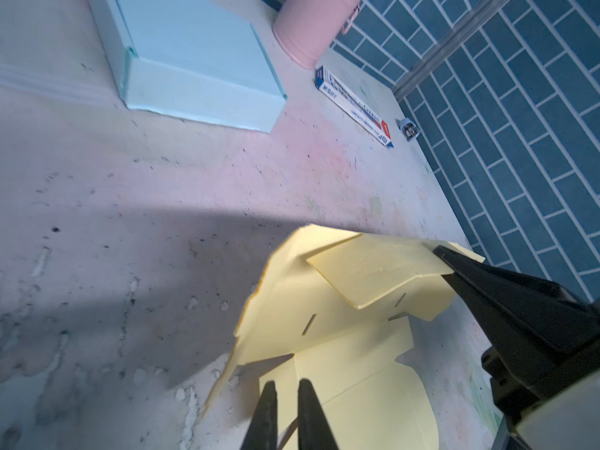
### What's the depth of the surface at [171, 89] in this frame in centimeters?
20.7

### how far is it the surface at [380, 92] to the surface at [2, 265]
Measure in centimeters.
76.6

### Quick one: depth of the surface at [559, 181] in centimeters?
59.9

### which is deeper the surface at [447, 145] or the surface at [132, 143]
surface at [447, 145]

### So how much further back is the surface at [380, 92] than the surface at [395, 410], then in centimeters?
47.5

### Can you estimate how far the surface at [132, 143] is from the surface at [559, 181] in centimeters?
80.8

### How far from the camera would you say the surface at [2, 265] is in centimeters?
11.7

